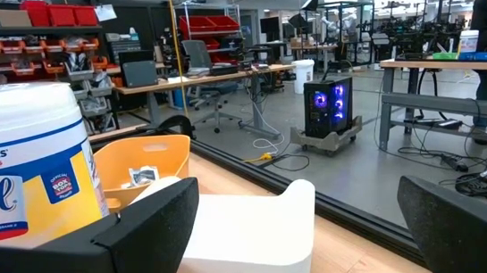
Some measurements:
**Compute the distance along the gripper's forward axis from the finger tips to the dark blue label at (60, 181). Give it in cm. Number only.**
5.1

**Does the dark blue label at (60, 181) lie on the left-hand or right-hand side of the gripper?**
left

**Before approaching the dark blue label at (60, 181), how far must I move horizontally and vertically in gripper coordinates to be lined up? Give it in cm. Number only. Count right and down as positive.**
-13.2, 2.7

